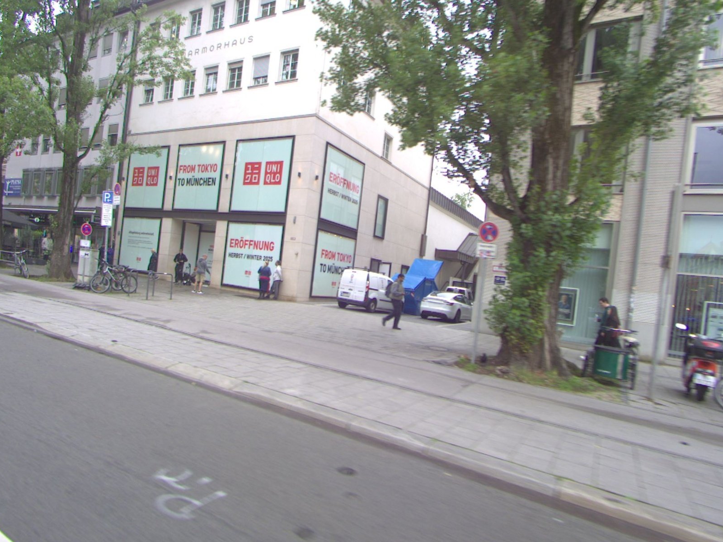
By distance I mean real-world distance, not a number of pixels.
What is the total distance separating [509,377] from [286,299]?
14.1m

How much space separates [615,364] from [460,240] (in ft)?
112

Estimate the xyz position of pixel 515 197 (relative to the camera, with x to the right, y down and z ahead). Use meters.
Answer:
(3.13, -1.43, 9.23)

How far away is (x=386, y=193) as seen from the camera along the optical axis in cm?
2767

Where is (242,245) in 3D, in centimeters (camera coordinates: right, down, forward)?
(-606, -124, 2251)

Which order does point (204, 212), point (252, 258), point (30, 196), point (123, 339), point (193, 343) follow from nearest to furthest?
1. point (123, 339)
2. point (193, 343)
3. point (252, 258)
4. point (204, 212)
5. point (30, 196)

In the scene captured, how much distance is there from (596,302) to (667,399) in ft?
25.2

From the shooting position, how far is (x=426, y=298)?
21.6 metres

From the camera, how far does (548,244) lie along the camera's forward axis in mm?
8729

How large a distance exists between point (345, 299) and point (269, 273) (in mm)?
3608

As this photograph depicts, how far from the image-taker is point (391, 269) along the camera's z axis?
26.9 metres

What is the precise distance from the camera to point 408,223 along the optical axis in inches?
1215

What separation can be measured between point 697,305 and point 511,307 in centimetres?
2133

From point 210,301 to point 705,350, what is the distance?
14135 mm

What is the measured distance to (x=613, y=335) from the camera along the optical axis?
11.7 m

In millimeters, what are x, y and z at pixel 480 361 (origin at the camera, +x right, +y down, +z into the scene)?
(2551, 1876, 9643)

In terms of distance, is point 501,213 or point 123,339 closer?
point 123,339

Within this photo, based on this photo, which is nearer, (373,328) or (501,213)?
(501,213)

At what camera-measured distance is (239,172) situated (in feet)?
75.3

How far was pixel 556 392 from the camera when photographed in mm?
7565

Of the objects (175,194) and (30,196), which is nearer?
(175,194)

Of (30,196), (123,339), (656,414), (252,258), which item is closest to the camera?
(656,414)

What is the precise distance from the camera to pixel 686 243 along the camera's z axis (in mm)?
14091
